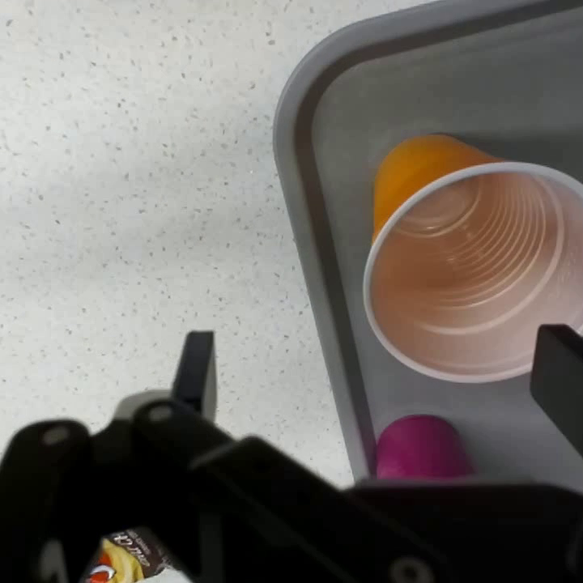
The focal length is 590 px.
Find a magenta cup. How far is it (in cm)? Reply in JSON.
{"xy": [422, 450], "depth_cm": 38.2}
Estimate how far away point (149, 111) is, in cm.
32.0
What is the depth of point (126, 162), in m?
0.33
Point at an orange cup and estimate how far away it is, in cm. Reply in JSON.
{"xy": [489, 274], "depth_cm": 28.8}
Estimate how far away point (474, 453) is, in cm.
42.3
